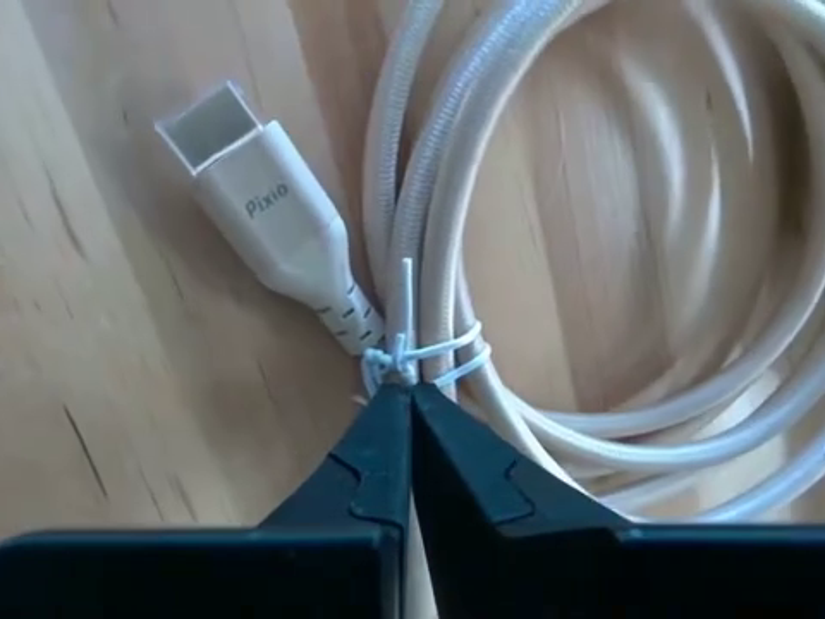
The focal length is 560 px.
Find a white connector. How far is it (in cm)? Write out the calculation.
Location: (258, 181)
Edge pixels: (199, 101), (363, 351)
Size in the image = √((363 − 199)² + (351 − 101)²) = 299 px
Actual size ≈ 5.6 cm
Depth = focal length × actual size / size in the image = 560 × 5.6 / 299 = 10.5 cm
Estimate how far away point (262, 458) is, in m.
0.118
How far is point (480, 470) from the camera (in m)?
0.070
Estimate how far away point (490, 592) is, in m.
0.060
